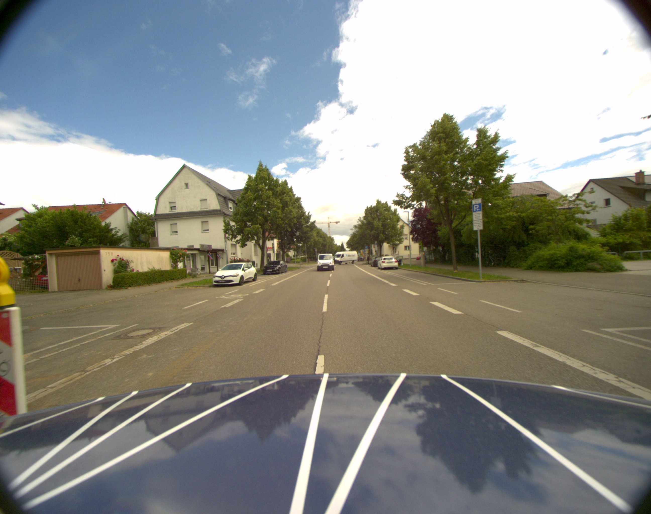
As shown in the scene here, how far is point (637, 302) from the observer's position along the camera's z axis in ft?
21.3

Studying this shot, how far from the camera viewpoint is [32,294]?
13427mm

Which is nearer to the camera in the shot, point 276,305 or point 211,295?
point 276,305

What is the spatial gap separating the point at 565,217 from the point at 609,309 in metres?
8.83

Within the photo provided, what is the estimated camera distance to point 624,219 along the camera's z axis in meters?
16.3

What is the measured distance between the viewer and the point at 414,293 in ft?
31.4

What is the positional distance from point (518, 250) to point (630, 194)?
3212 cm

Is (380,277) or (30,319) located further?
(380,277)

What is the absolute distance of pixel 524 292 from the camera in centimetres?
869

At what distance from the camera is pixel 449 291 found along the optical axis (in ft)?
31.7

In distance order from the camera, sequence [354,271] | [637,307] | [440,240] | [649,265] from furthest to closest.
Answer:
[440,240]
[354,271]
[649,265]
[637,307]

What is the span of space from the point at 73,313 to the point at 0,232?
53.0 ft

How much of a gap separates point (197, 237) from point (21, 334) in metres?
25.9

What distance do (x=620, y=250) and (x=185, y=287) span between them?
30.5 metres

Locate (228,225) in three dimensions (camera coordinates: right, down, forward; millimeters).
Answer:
(-10981, -3781, 25546)

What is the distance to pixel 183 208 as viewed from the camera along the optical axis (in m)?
30.4

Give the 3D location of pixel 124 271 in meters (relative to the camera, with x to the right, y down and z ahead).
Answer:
(-12.73, 0.76, 14.36)

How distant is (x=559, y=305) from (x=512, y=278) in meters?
6.30

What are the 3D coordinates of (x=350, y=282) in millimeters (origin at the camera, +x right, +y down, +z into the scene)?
(1458, 1431, 13959)

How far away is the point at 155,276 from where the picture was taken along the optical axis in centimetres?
1526

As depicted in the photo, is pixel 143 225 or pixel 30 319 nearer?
pixel 30 319

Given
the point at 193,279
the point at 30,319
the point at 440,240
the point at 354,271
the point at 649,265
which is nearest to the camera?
the point at 30,319

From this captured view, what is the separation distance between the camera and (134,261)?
15540mm
